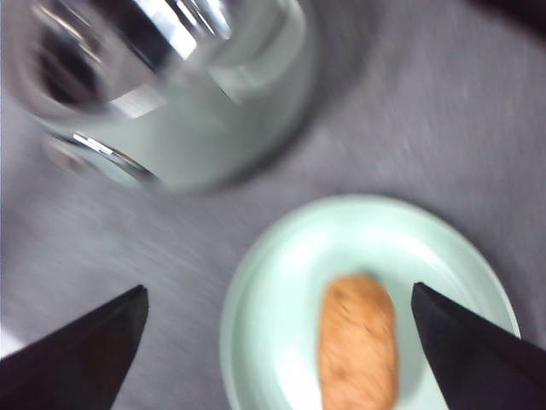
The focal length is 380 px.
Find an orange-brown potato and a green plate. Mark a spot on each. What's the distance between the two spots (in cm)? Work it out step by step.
Orange-brown potato: at (357, 348), depth ≈ 23.0 cm
Green plate: at (386, 238), depth ≈ 29.0 cm
Difference in the image plane ≈ 6.8 cm
Depth difference = 29.0 - 23.0 = 6.0 cm
Total distance = √(difference in the image plane² + depth difference²) = √(6.8² + 6.0²) = 9.1 cm
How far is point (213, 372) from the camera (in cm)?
31.1
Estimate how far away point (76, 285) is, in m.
0.39
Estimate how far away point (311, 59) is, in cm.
30.9
